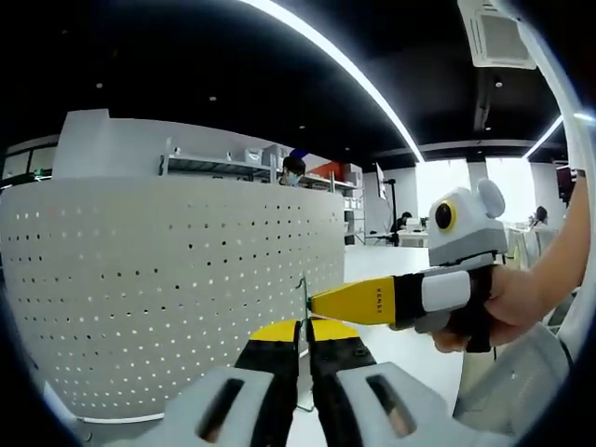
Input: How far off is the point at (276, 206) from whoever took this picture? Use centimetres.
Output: Around 33 cm.
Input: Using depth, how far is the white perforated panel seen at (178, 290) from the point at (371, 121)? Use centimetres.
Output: I get 390 cm.
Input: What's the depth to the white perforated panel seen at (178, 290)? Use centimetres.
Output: About 21 cm.
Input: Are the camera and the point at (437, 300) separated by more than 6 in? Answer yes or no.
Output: no
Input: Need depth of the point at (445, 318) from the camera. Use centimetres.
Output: Estimated at 9 cm.
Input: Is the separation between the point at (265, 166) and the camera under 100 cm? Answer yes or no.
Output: no
